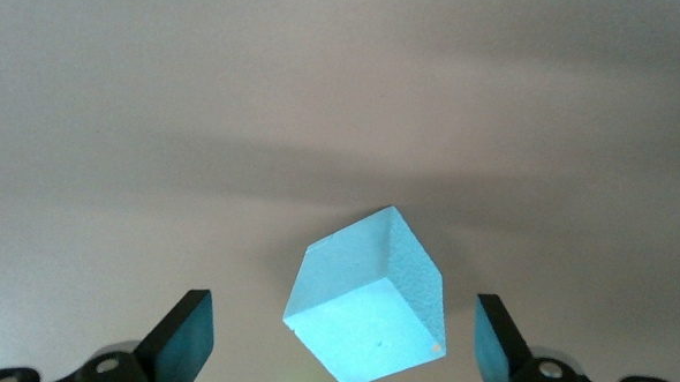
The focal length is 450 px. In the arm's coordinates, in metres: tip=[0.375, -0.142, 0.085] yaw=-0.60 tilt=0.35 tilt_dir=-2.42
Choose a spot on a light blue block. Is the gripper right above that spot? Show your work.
Light blue block: at (367, 299)
Going straight down, the gripper lands at: (368, 188)
Error right in the image ≈ 0.005 m
Error up in the image ≈ -0.021 m
Image right, in the arm's axes = (cos(yaw), sin(yaw)) = (cos(-0.60), sin(-0.60)) = (0.825, -0.565)
Image up, in the arm's axes = (-sin(yaw), cos(yaw)) = (0.565, 0.825)
Move = error right × image right + error up × image up = 0.005 × (0.825, -0.565) + (-0.021) × (0.565, 0.825) = (-0.008, -0.020) m
Target = tip + move = (0.375, -0.142) + (-0.008, -0.020) = (0.367, -0.162) m
Distance to move = √((-0.008)² + (-0.020)²) = 0.022 m
Lined up (within 0.02 m)? 0.022 ≥ 0.02, so no
